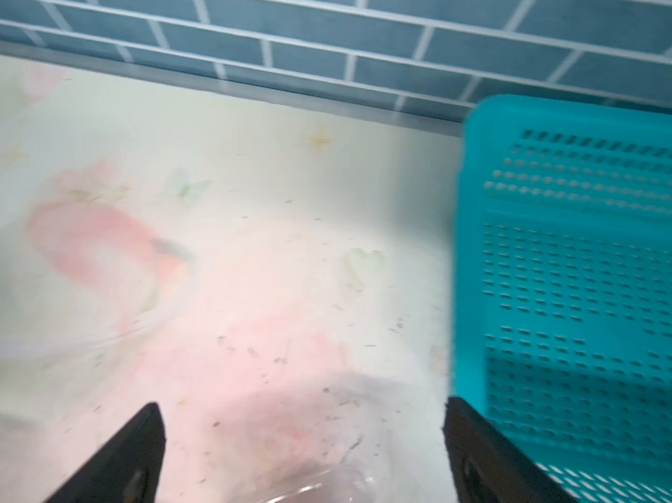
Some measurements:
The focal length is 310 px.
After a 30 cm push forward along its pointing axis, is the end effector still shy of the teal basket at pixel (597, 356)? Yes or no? No.
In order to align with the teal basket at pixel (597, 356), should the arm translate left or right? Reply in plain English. Right, that's it.
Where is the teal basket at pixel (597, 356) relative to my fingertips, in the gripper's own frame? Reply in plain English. You'd move 26.3 cm to the right, 12.5 cm down and 14.1 cm forward.
